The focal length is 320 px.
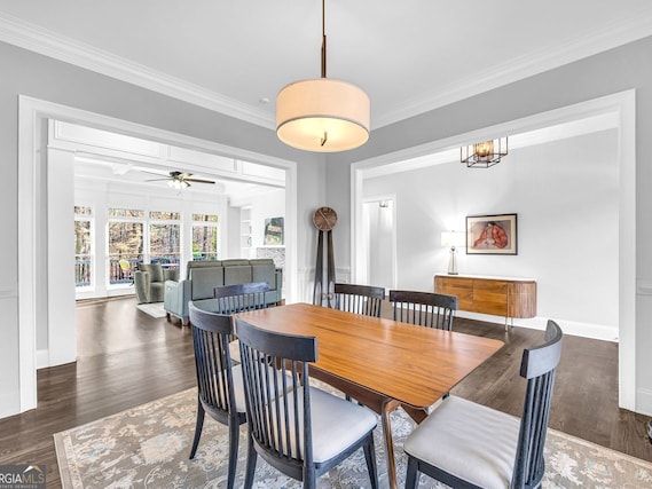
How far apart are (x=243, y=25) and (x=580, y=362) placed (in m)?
4.35

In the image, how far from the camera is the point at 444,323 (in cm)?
204

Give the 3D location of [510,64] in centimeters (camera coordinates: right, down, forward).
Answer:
(157, -152, 263)

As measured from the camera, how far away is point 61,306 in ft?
11.3

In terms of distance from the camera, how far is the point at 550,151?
172 inches

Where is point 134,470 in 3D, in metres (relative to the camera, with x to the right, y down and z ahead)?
(-1.04, 1.23, 1.79)

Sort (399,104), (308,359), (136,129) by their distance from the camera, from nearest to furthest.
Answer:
(308,359) → (136,129) → (399,104)

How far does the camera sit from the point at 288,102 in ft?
5.33

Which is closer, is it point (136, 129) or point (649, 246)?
point (649, 246)

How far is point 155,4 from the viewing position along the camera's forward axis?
210cm

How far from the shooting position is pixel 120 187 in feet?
26.0

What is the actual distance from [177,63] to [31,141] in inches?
48.8

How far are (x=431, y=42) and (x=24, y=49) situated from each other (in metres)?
3.00

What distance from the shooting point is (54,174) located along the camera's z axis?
351 cm

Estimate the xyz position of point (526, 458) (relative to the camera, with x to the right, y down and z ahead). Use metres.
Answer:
(0.64, 0.68, 0.99)

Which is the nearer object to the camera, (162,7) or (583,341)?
(162,7)

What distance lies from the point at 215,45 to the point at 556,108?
274cm

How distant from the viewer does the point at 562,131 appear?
13.2 ft

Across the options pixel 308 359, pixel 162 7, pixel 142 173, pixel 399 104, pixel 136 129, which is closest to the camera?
pixel 308 359

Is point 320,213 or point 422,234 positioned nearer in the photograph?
point 320,213

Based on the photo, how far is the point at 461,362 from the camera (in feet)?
4.52

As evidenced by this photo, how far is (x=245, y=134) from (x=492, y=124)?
100 inches

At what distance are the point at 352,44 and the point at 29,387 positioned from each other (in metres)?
3.53
